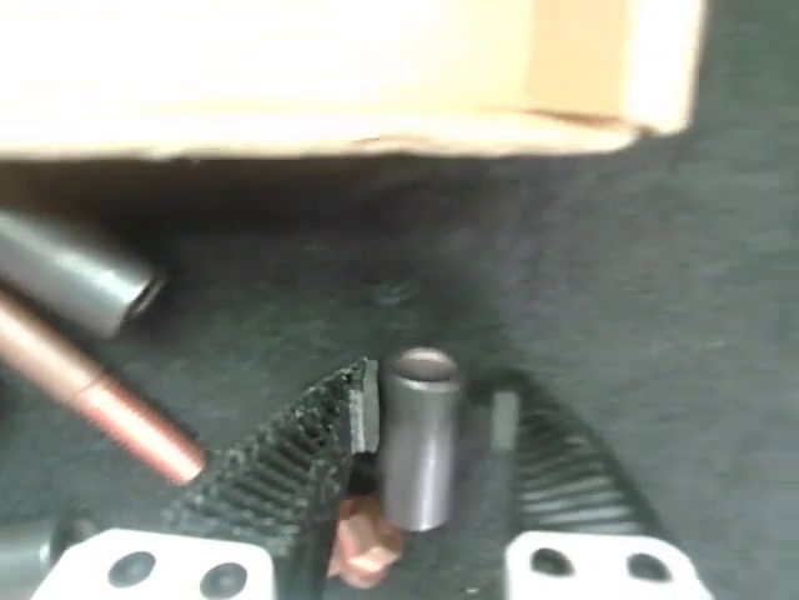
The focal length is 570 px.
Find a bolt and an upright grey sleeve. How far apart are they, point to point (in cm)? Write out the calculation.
Bolt: pixel (101, 398), depth ~ 11.5 cm
Upright grey sleeve: pixel (418, 438), depth ~ 11.2 cm
Gap in the image plane ~ 6.4 cm
Depth gap = 11.5 - 11.2 = 0.3 cm
Total distance = sqrt(gap in the image plane**2 + depth gap**2) = sqrt(6.4**2 + 0.3**2) = 6.4 cm
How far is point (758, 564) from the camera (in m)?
0.13
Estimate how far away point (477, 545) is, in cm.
13.5
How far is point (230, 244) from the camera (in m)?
0.11
